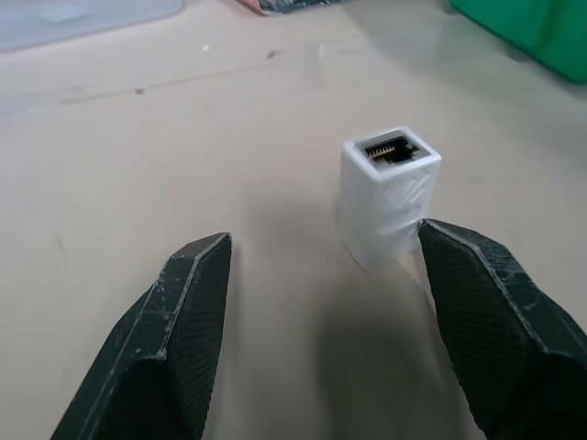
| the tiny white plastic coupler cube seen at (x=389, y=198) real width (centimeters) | 2.4 |
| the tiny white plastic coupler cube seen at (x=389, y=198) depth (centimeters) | 9.0 |
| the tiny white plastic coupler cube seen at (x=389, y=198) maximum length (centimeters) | 3.9 |
